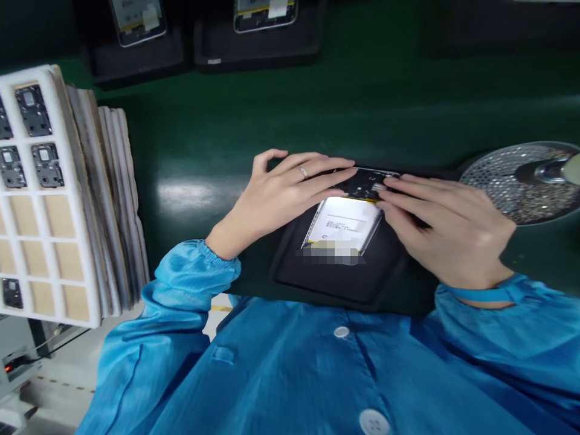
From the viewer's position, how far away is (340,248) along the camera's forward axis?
0.292m

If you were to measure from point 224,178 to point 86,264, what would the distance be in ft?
0.815

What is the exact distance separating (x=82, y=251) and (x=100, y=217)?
0.203 feet

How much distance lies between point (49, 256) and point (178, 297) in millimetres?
199

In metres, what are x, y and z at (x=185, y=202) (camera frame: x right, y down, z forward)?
(-0.165, -0.033, 0.281)

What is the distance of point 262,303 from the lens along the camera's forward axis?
31.5 centimetres

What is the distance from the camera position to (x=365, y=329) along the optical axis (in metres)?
0.277

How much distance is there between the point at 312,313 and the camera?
308mm

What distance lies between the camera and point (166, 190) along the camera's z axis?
0.275 metres

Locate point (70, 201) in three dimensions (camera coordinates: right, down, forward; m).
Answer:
(-0.260, -0.028, 0.170)

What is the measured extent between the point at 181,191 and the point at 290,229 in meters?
0.184

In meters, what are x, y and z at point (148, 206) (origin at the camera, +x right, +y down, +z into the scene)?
(-0.241, -0.028, 0.286)

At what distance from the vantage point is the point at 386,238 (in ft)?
0.964

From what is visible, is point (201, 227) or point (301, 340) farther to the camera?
point (201, 227)

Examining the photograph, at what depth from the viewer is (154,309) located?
22.5cm

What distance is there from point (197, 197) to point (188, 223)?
0.060 metres

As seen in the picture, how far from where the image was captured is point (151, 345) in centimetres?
19.1

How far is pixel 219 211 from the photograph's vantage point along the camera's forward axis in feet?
0.946

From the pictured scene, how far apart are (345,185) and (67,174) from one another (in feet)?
1.094
